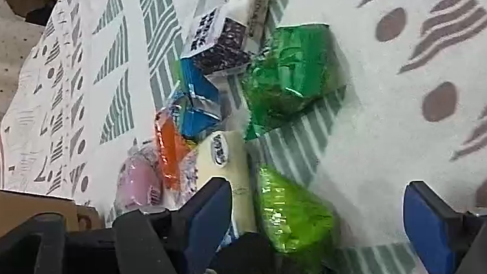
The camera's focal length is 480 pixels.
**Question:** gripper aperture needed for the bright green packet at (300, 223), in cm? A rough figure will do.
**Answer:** about 4cm

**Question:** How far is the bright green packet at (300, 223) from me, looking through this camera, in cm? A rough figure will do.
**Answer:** about 19cm

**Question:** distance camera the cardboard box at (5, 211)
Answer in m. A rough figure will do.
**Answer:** about 0.30m

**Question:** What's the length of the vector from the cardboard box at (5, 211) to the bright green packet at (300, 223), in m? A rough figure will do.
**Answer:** about 0.26m

